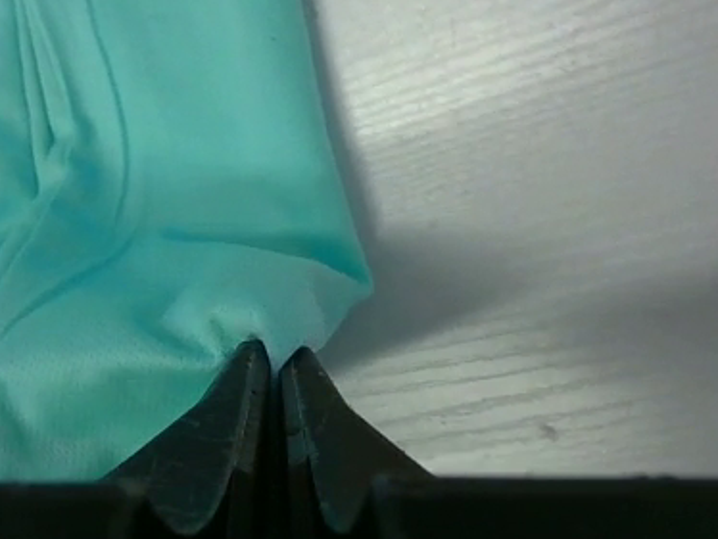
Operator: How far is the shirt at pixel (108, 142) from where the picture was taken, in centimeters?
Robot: around 21.8 cm
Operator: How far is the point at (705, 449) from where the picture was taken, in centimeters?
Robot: around 19.0 cm
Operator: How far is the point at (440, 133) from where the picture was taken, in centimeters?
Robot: around 20.0 cm
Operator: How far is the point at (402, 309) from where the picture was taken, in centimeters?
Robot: around 21.4 cm
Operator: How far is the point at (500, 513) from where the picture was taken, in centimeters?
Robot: around 3.3 cm
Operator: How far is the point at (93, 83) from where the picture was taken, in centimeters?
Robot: around 21.7 cm
